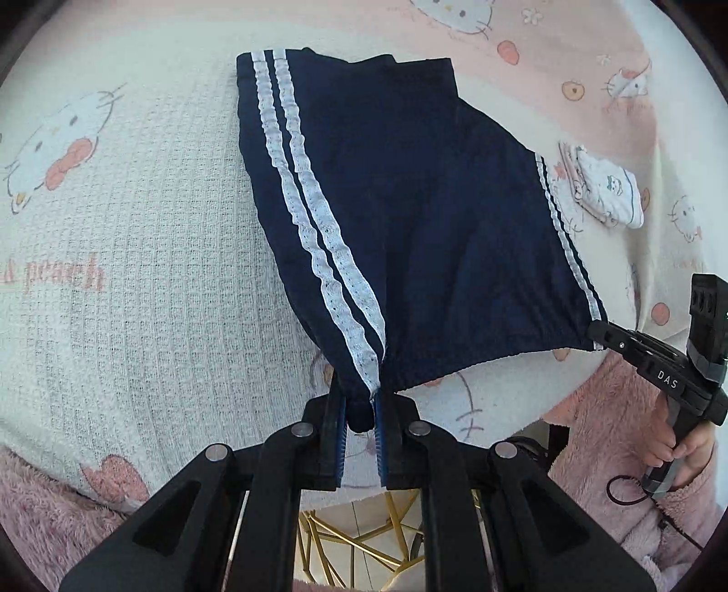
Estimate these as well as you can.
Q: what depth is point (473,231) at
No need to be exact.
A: Roughly 0.20 m from the viewpoint.
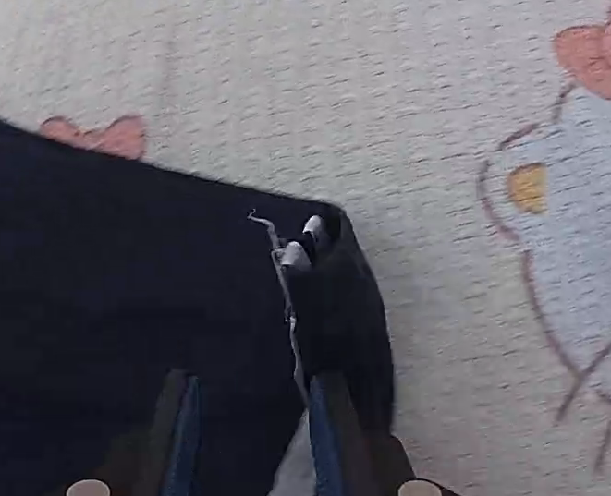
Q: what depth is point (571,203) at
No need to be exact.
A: Roughly 0.12 m from the viewpoint.
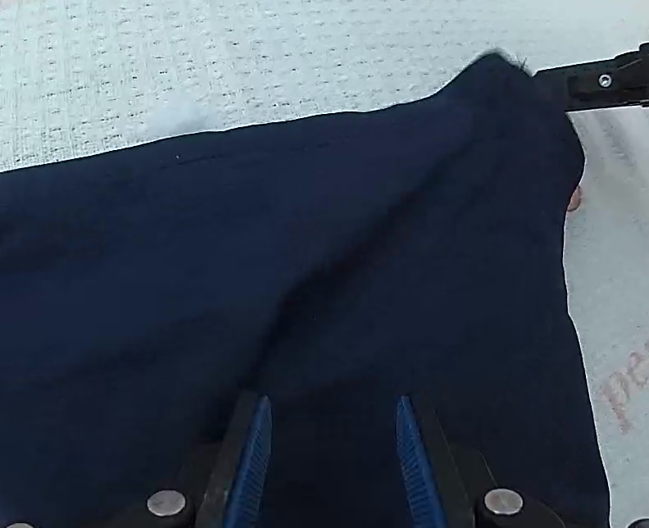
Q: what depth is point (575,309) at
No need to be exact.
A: Roughly 0.17 m from the viewpoint.
